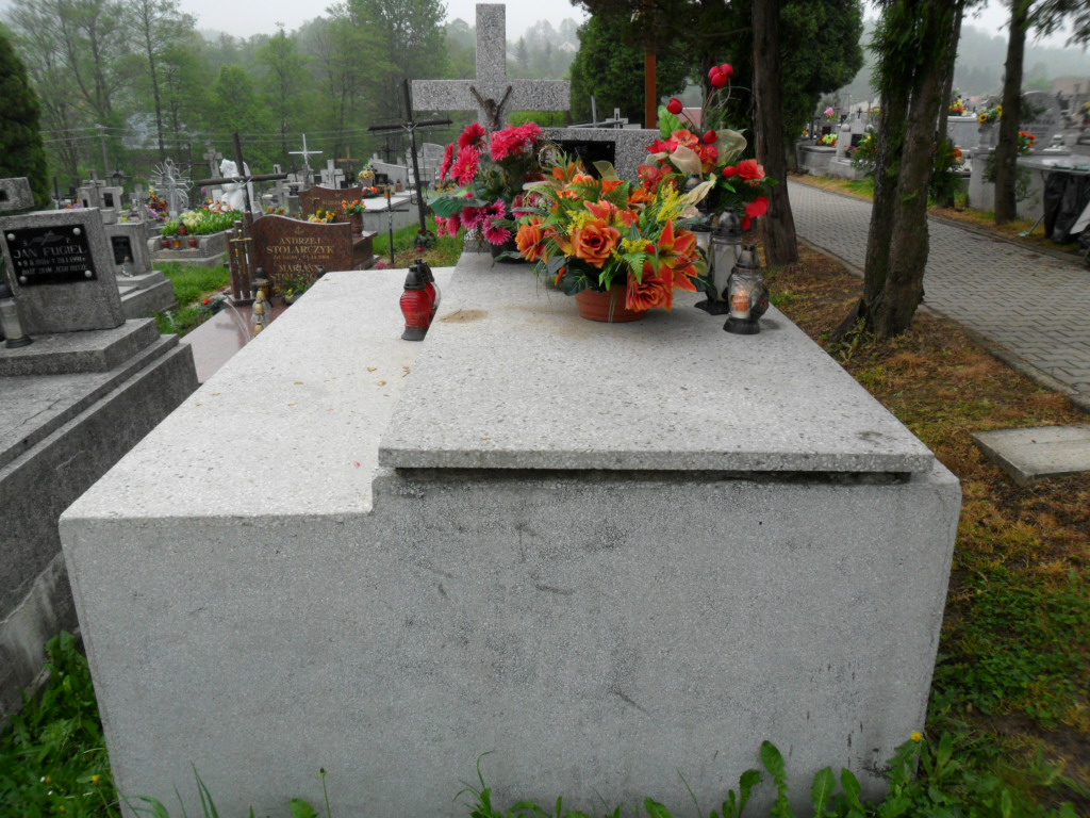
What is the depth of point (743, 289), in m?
2.337
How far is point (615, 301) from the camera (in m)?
2.503
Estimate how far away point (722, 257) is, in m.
2.507
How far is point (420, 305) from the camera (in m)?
2.732
